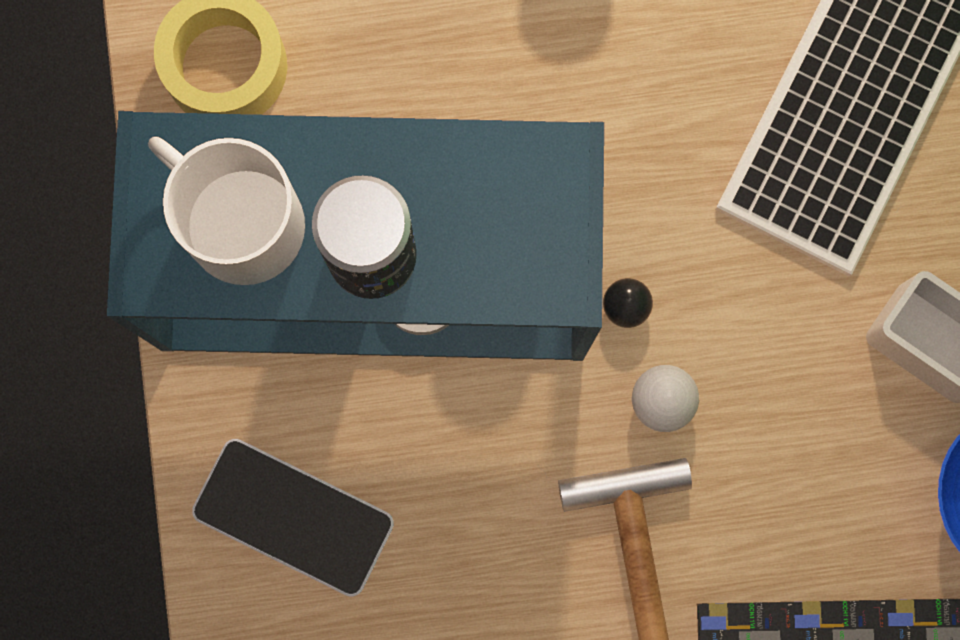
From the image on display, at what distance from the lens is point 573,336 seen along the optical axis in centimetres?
137.6

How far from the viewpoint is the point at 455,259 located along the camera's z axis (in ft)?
3.963

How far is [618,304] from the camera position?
1.377 metres

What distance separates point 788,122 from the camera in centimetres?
142.4

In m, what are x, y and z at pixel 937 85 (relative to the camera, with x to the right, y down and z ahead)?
(0.402, -0.206, 1.432)

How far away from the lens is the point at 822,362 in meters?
1.411

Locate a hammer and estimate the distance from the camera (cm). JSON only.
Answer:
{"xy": [633, 527], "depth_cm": 136.5}

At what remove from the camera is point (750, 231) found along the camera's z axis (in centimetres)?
142.7

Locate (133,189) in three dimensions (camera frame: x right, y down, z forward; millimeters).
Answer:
(-258, -97, 1215)

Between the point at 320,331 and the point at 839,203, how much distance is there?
462mm

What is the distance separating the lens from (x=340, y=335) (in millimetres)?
1402

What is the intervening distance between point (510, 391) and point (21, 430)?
3.344 feet

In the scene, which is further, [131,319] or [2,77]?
[2,77]

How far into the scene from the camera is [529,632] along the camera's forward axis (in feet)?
4.520

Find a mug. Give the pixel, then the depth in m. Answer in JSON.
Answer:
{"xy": [232, 209], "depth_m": 1.209}

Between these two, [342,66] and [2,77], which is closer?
[342,66]

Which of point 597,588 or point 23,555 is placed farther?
point 23,555

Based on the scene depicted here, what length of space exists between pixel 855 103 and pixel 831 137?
38 millimetres

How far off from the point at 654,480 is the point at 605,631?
0.135m
